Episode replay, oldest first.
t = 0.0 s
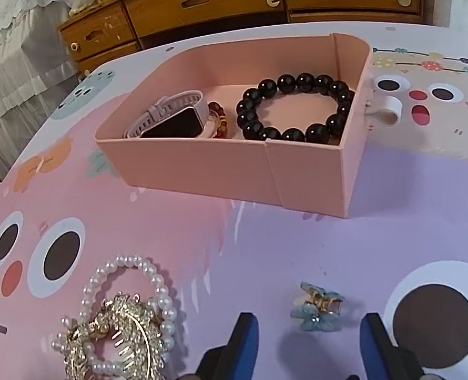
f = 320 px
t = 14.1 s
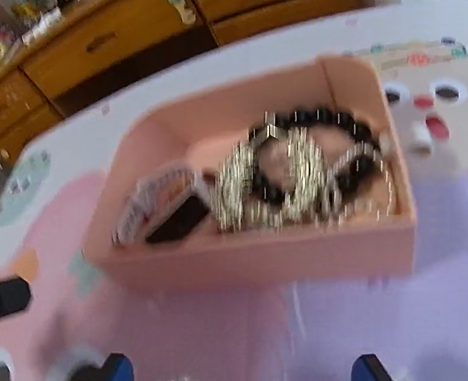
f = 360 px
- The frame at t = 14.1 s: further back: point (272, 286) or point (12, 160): point (12, 160)
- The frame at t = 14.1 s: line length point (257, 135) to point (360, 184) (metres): 0.08
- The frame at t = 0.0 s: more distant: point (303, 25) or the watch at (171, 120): point (303, 25)
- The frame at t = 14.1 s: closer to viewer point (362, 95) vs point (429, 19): point (362, 95)
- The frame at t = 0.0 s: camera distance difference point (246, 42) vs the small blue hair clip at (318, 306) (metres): 0.12
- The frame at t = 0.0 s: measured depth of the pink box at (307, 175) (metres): 0.15
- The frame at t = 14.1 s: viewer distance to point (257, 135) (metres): 0.24
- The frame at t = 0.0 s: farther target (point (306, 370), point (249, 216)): point (249, 216)
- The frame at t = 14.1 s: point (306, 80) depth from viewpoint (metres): 0.23
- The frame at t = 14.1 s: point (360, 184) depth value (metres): 0.19
